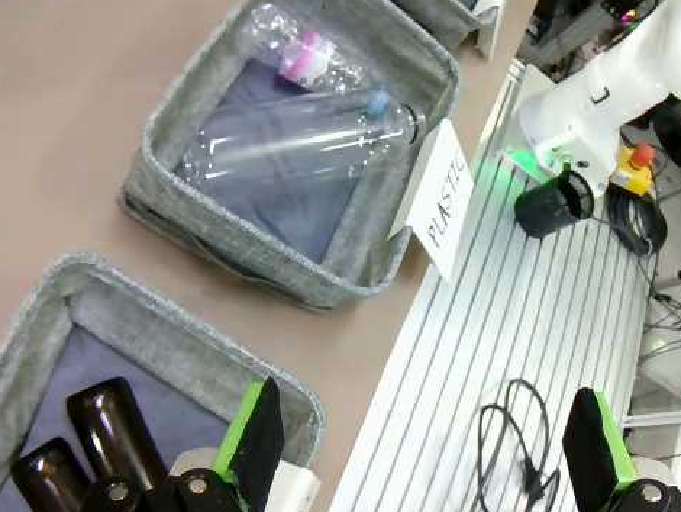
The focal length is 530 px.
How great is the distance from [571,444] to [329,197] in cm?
40.5

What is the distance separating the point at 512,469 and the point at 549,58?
5.956 ft

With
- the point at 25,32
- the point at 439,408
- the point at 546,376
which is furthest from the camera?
the point at 546,376

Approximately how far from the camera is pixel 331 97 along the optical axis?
541 millimetres

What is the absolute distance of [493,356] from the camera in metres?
0.71

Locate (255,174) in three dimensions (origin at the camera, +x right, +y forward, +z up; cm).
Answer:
(-8.0, 48.5, 7.6)

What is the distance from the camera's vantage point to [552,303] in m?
0.79

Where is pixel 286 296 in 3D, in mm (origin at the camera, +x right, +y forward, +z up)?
(-49, 467, -36)

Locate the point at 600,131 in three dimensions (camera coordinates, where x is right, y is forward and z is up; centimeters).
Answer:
(42.1, 77.0, 20.8)

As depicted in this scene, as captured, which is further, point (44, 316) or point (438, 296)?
point (438, 296)

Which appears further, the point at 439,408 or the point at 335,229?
the point at 439,408

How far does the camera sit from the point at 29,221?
1.310 ft

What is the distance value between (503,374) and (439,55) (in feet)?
1.47

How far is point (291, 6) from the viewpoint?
511mm

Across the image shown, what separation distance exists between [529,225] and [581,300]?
0.17 metres

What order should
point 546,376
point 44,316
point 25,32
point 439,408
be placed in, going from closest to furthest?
point 44,316
point 25,32
point 439,408
point 546,376

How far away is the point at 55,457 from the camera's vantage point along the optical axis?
31.5cm

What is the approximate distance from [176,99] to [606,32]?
2465 mm

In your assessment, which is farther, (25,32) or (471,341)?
(471,341)

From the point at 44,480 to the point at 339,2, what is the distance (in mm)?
500

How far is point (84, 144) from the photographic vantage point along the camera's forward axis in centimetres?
43.4

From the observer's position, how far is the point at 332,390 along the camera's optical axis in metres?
0.47

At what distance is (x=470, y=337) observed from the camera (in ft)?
2.32
